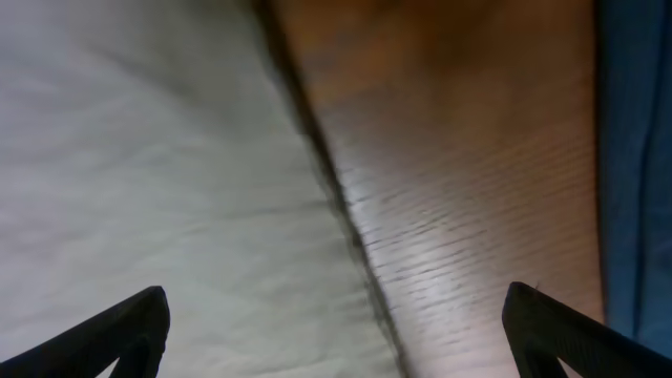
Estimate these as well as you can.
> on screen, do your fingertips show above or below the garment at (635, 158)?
The fingertips appear below the garment at (635, 158) in the image.
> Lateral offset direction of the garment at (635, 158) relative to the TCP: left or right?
Confirmed: right.
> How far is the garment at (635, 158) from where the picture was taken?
It's about 13 cm away.
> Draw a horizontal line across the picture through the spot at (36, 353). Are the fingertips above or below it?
The fingertips appear above the spot at (36, 353) in the picture.
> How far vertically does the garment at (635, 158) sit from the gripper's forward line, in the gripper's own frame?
Shift 3 cm up to line up.
